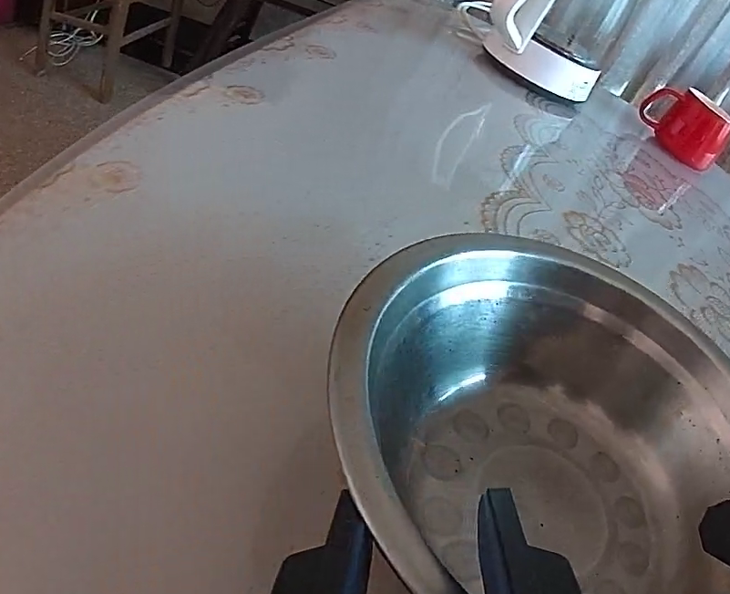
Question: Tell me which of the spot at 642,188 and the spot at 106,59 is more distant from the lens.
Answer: the spot at 106,59

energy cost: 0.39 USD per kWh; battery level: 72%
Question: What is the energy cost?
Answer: 0.39 USD per kWh

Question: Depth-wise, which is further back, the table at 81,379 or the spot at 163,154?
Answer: the spot at 163,154

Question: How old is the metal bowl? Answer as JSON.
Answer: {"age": null, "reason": "can't tell from the photo"}

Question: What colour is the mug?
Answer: Red

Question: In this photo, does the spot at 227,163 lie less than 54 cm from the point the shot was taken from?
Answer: yes

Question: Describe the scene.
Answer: A shiny metal bowl is on a pale table with a floral pattern, with dark gripper fingers at its rim. A mug and a white-based kettle or jug stand near the far edge. Wooden furniture legs and a white cable are visible on the floor in the background.

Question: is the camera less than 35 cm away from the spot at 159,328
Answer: yes

